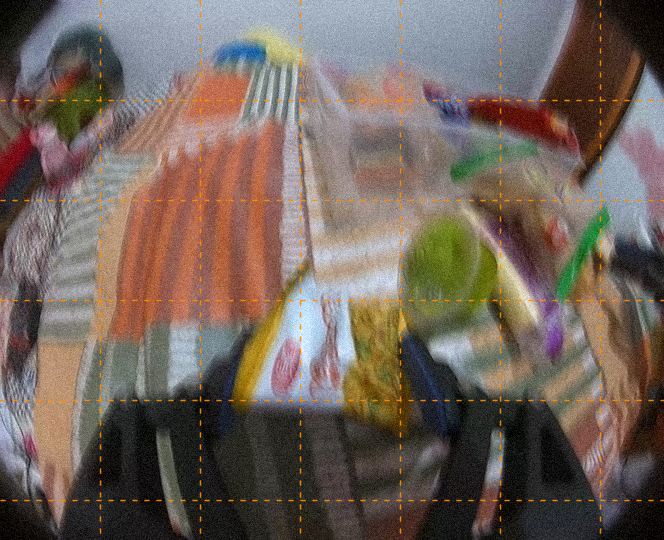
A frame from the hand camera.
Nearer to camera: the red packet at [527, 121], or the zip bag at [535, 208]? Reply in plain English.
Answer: Between the red packet at [527, 121] and the zip bag at [535, 208], the one more in the foreground is the zip bag.
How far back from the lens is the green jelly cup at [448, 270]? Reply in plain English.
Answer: The distance from the camera to the green jelly cup at [448, 270] is 10.2 cm.
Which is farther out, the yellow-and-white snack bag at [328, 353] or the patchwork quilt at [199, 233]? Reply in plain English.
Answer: As for the yellow-and-white snack bag at [328, 353] and the patchwork quilt at [199, 233], the farther away is the patchwork quilt.
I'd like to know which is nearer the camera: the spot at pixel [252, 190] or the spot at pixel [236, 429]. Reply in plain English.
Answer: Measured from the camera, the closer of the spot at pixel [252, 190] and the spot at pixel [236, 429] is the spot at pixel [236, 429].
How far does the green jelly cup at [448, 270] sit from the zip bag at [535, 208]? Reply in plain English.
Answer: The distance separating the zip bag at [535, 208] and the green jelly cup at [448, 270] is roughly 6.6 cm.
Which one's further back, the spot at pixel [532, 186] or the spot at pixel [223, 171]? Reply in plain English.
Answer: Of the pair the spot at pixel [532, 186] and the spot at pixel [223, 171], the one farther out is the spot at pixel [223, 171].
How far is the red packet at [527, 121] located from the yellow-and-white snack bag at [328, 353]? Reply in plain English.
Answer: distance from the red packet at [527, 121] to the yellow-and-white snack bag at [328, 353] is roughly 23.2 cm
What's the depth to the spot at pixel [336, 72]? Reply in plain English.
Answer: From the viewpoint of this photo, the spot at pixel [336, 72] is 19.4 cm away.
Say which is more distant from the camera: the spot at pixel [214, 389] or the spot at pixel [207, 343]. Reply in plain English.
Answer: Checking the spot at pixel [214, 389] against the spot at pixel [207, 343], the farther from the camera turns out to be the spot at pixel [207, 343].
